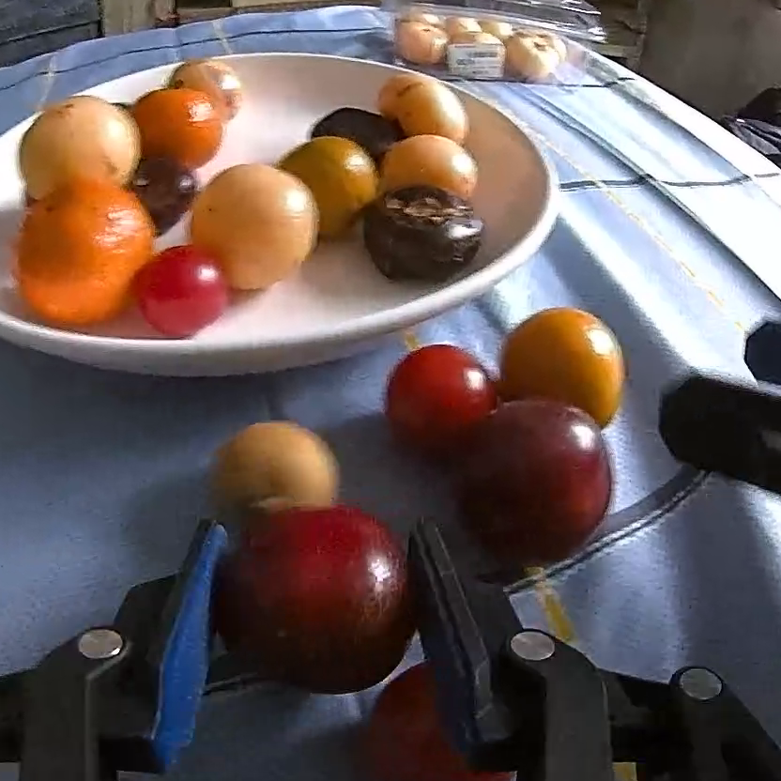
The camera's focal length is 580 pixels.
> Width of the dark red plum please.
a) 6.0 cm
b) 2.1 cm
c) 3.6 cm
c
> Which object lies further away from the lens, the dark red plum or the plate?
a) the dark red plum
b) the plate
b
